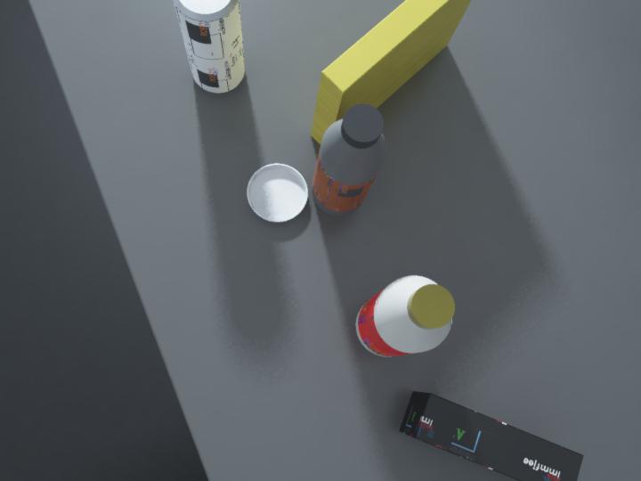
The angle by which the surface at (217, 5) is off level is 2°.
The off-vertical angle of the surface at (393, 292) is 26°.
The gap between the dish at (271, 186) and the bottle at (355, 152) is 0.5 centimeters.
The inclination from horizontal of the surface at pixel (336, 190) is 90°.
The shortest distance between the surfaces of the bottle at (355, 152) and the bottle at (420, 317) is 8.5 centimeters.
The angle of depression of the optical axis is 77°.
